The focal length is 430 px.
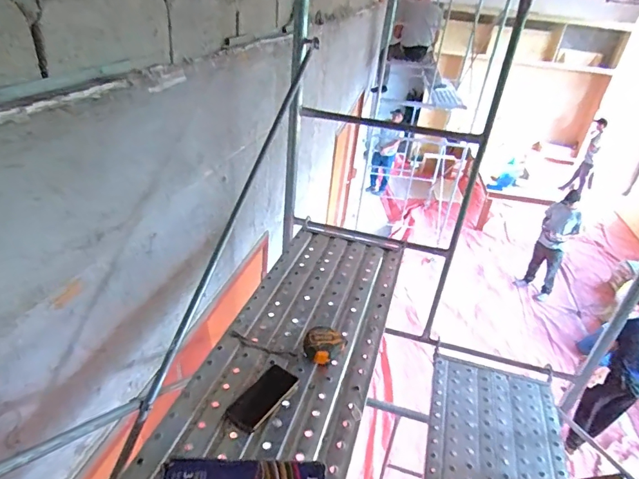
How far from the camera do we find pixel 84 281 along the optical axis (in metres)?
0.96

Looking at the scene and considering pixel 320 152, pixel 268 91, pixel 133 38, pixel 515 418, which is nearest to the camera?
pixel 133 38

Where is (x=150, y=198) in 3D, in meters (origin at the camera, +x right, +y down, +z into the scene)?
(-0.441, -0.107, 1.121)

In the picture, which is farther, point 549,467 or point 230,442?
point 549,467

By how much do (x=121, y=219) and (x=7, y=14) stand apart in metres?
0.46

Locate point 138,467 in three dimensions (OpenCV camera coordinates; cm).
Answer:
(-32.5, 40.9, 76.9)

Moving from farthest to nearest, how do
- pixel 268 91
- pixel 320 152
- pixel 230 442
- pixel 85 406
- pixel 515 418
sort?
pixel 320 152 > pixel 268 91 > pixel 515 418 > pixel 85 406 > pixel 230 442

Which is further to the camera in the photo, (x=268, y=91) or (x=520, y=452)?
(x=268, y=91)

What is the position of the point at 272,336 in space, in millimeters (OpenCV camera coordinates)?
(-118, 245, 1086)

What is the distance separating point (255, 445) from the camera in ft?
2.70

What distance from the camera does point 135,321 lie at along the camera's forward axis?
121.8 cm

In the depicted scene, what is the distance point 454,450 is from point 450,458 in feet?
0.09

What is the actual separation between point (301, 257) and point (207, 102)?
21.71 inches

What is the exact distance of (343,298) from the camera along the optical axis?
1.21 metres

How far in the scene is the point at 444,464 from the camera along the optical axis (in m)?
1.27

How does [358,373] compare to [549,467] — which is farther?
[549,467]

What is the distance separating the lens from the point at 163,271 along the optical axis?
1.27 m

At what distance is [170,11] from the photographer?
102.4 centimetres

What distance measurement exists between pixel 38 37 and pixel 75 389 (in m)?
0.77

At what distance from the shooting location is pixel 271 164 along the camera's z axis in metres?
1.94

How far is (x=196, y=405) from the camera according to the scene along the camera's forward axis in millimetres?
890

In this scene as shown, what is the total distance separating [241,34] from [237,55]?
0.10 meters

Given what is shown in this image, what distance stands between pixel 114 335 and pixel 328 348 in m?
0.59
